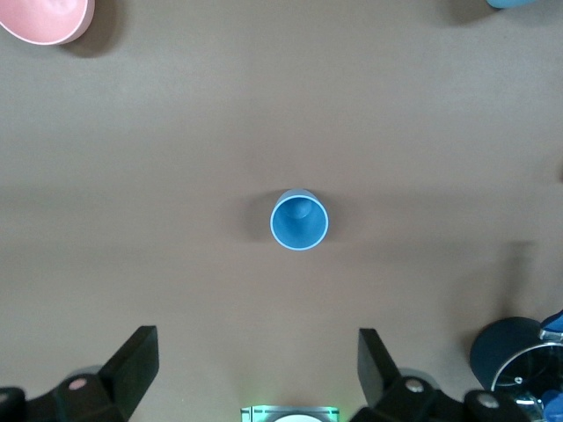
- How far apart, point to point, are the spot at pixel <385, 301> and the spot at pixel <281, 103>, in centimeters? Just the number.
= 38.9
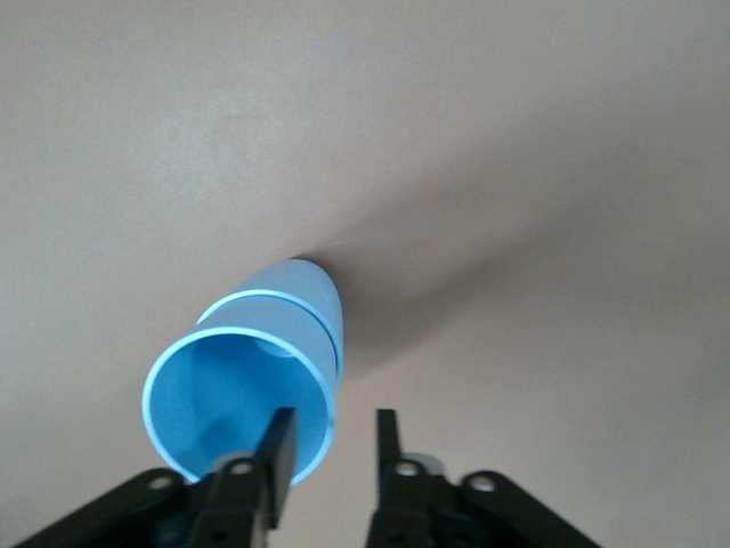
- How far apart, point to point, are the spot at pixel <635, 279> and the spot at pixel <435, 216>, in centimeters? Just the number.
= 15.8
